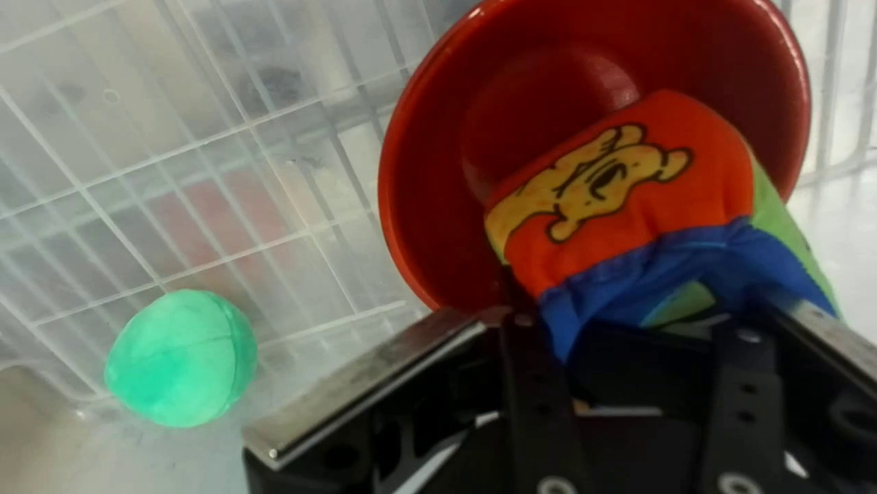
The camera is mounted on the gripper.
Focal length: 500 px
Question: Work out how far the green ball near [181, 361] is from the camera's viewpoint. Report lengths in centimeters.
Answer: 22.1 centimeters.

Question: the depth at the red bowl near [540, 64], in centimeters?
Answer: 19.7 centimeters.

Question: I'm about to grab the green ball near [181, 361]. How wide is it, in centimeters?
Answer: 6.1 centimeters.

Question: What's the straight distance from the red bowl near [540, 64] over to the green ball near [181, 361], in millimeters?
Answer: 197 millimeters.

